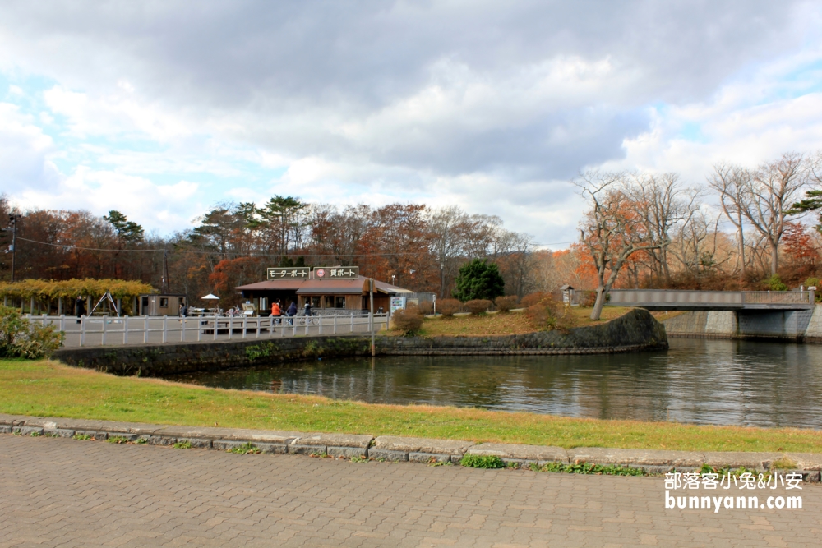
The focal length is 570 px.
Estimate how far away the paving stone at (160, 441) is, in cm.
695.7
